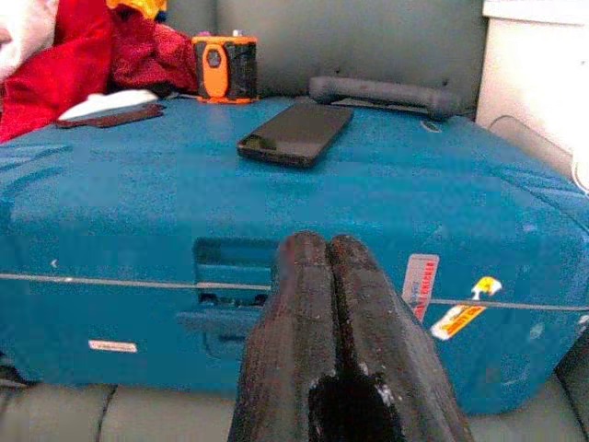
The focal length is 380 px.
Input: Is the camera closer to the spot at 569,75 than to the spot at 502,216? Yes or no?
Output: no
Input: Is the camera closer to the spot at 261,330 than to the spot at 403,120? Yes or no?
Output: yes
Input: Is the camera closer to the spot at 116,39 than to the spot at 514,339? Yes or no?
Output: no
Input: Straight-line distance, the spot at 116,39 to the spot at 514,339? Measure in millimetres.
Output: 642 mm
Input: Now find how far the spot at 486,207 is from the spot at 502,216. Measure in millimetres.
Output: 13 mm
